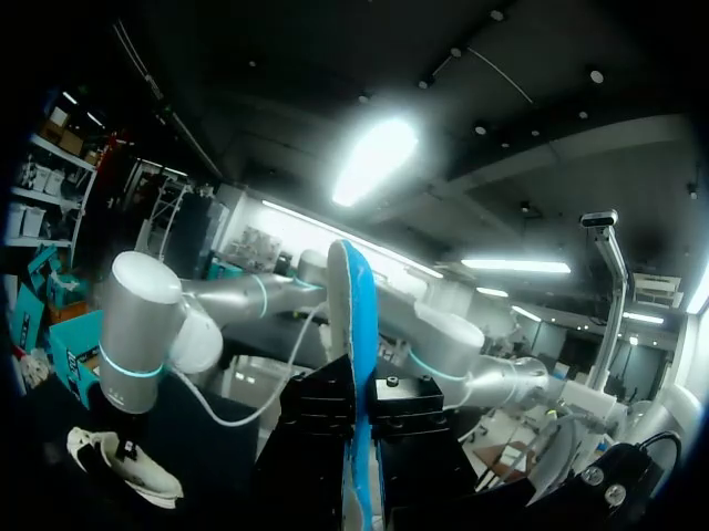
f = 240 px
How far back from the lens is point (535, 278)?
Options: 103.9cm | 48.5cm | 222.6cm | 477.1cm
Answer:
477.1cm
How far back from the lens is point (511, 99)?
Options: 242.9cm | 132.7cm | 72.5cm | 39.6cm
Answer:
132.7cm
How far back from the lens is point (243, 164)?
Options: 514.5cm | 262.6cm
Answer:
514.5cm
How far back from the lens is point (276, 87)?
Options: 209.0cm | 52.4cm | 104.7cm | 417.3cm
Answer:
209.0cm
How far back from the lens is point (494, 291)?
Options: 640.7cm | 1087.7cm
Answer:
640.7cm
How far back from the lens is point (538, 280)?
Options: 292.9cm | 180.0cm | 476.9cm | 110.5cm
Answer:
476.9cm
